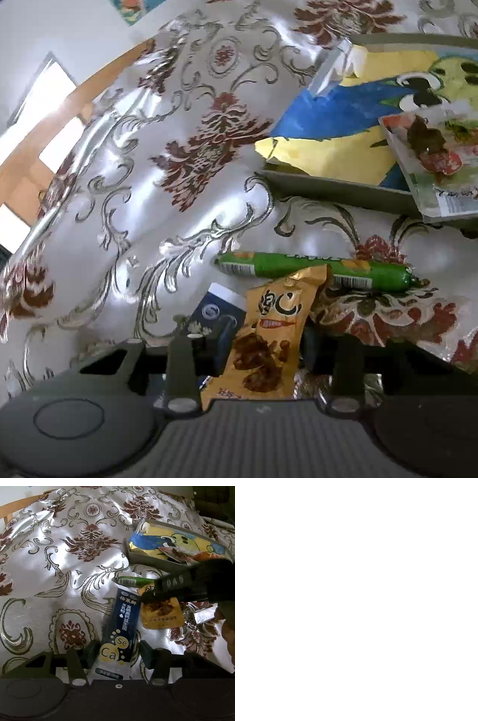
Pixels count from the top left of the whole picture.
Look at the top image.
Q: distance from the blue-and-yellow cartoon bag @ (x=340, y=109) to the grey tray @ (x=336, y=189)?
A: My estimate is 4.9 inches.
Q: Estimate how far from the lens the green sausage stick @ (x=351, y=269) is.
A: Close to 6.2 inches.
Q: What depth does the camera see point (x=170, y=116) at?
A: That's 16.2 inches.
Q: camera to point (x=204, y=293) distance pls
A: Roughly 8.2 inches from the viewpoint.
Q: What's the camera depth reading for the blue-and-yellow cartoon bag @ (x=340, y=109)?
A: It's 9.9 inches away.
